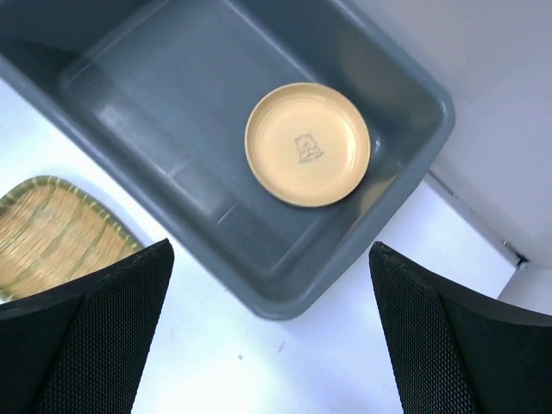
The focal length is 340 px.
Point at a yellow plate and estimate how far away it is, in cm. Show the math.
Location: (307, 138)
Endpoints: (245, 144), (369, 144)
Size in the image = 369 − 245 = 124 px
Real size ≈ 20.0 cm
Distance from the camera = focal length × real size / size in the image = 340 × 20.0 / 124 = 54.8 cm
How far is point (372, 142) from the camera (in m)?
0.57
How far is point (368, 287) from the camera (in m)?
0.54
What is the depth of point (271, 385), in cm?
49.8
